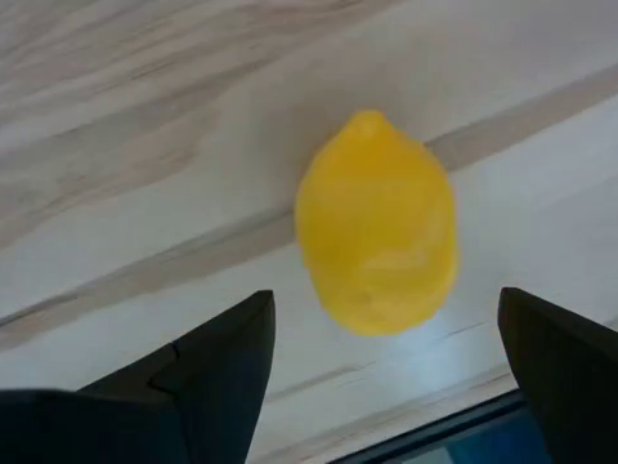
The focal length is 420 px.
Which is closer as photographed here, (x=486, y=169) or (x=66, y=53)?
(x=66, y=53)

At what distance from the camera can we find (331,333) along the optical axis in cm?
17.6

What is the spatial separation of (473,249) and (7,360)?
186 millimetres

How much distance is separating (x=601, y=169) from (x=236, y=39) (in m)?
0.14

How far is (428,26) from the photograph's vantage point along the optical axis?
12.6cm

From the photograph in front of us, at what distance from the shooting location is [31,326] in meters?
0.16

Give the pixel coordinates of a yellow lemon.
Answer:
(377,223)

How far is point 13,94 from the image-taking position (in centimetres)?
12.8

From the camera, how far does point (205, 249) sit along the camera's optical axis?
0.507ft

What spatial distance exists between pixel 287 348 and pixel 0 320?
106mm

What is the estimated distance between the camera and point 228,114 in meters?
0.13

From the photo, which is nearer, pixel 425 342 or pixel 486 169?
pixel 486 169

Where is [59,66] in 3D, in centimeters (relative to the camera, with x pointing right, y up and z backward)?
(-7.0, 4.7, -12.5)

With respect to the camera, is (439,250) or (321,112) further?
(321,112)

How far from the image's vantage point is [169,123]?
134mm

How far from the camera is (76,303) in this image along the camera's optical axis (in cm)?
16.1

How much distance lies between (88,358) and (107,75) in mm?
110

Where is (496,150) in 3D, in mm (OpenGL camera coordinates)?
(68, 30, -145)
